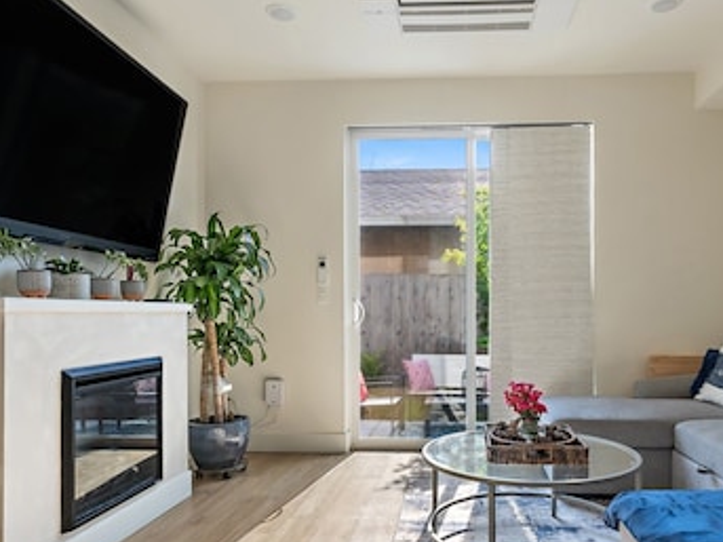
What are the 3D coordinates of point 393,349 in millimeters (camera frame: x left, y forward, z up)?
(-254, 4325, -594)

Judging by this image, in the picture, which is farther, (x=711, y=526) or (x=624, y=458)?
(x=624, y=458)

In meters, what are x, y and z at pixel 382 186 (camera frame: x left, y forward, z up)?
(-0.18, 4.40, 0.61)

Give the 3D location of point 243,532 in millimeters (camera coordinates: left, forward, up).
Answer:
(527, 2681, -1204)

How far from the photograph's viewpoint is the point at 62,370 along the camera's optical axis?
2367mm

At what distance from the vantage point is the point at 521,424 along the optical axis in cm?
231

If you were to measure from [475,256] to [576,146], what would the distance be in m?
1.06

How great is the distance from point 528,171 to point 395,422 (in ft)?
6.83

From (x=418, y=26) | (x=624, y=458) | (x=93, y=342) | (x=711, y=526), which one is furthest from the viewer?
(x=418, y=26)

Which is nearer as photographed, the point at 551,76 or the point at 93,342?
the point at 93,342

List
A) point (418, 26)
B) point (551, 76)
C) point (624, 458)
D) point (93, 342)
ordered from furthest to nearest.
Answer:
point (551, 76)
point (418, 26)
point (93, 342)
point (624, 458)

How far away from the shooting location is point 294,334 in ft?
14.0

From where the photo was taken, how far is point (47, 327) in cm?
231

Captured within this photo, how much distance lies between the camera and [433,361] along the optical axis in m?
4.26

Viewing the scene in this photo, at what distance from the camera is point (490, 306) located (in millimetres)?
4121

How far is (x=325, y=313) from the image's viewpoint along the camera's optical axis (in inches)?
167

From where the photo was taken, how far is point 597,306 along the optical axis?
3.91m

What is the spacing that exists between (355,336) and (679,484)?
7.83ft

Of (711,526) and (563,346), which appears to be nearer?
(711,526)

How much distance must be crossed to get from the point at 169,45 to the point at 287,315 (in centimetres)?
187

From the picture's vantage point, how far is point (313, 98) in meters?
4.35

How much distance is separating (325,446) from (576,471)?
243 centimetres

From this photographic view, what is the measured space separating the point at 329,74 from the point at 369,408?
7.87ft
